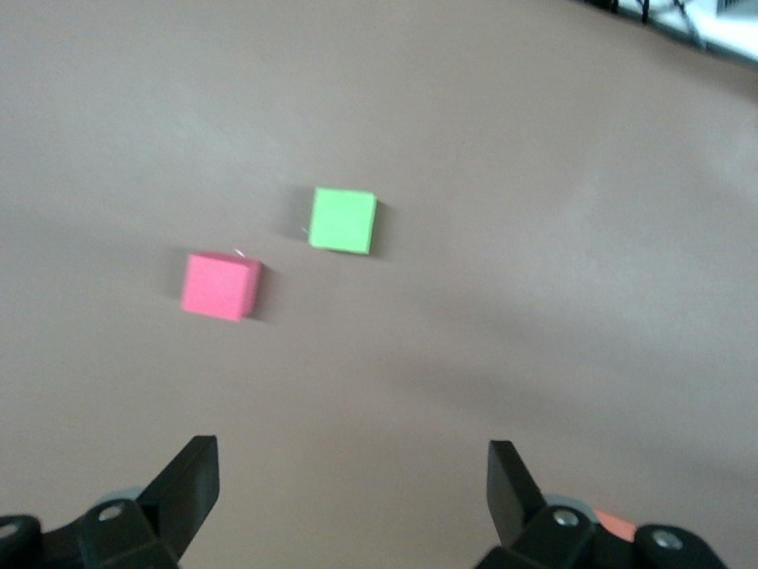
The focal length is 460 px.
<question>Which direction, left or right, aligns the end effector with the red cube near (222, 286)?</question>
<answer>left</answer>
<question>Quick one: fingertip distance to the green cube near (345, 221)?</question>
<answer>33.6 centimetres</answer>
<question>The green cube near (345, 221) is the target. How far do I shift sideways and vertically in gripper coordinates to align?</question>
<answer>left 2.9 centimetres, up 10.5 centimetres</answer>
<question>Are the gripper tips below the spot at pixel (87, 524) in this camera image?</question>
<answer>no</answer>
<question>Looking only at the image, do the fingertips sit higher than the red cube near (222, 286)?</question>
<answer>no</answer>
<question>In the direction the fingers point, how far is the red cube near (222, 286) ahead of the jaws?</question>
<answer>31.6 centimetres</answer>
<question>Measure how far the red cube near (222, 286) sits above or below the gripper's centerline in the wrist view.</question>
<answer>up 3.8 centimetres</answer>
